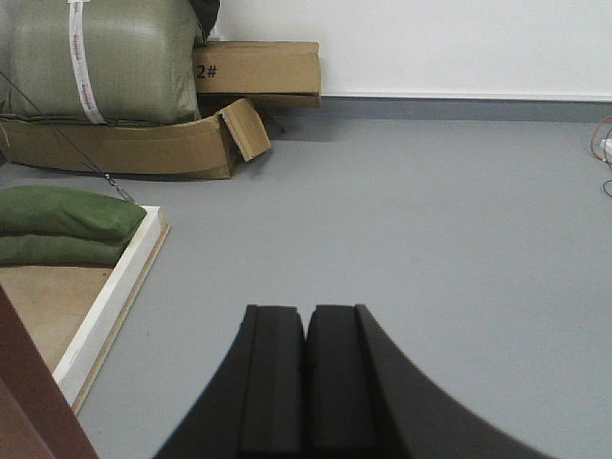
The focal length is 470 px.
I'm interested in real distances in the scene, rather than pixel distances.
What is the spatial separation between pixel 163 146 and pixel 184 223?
30.7 cm

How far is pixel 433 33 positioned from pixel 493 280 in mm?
1140

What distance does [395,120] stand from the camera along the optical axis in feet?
7.36

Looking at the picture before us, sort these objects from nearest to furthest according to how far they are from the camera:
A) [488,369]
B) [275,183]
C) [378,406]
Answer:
1. [378,406]
2. [488,369]
3. [275,183]

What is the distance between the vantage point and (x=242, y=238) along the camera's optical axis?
1.57 metres

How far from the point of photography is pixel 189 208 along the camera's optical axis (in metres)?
1.71

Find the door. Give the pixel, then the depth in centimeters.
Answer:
(29, 392), 39.2 centimeters

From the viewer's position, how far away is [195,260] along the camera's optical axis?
1.49 meters

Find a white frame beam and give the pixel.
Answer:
[116,292]

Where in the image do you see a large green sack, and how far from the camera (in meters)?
(106,57), 1.592 meters

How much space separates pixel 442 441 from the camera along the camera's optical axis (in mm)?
77

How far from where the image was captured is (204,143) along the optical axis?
1743mm

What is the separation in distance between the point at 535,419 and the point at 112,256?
3.875ft

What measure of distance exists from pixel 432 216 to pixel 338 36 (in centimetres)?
92.9

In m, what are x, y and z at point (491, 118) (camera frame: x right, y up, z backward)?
(0.862, 0.447, -2.219)

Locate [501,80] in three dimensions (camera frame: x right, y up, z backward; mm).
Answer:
(866, 591, -2114)

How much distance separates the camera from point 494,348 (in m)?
1.21

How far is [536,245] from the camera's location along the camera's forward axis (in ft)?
5.01

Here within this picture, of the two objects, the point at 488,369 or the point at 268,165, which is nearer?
the point at 488,369

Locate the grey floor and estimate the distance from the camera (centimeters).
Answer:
[430,230], 159.1 centimeters

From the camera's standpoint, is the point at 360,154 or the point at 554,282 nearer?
the point at 554,282
